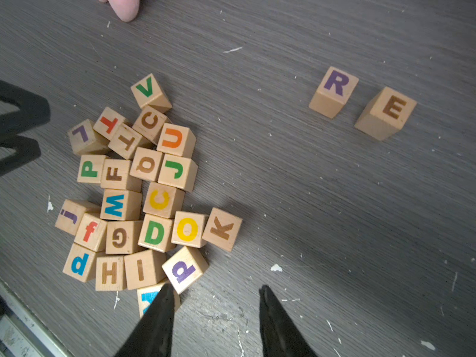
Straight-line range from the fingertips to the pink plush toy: 12.8 inches.
